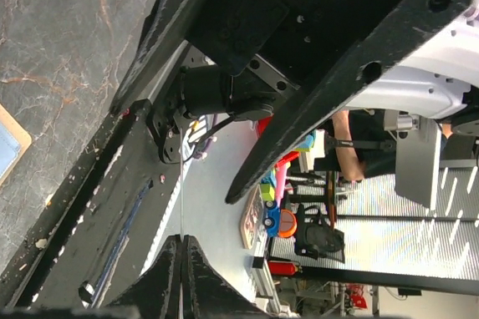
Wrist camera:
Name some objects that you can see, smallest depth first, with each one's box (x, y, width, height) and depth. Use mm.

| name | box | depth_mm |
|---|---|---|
| orange round toy | [278, 209, 19, 29] | 899 |
| blue toy car | [263, 200, 18, 37] | 899 |
| black backpack | [294, 205, 51, 58] | 3814 |

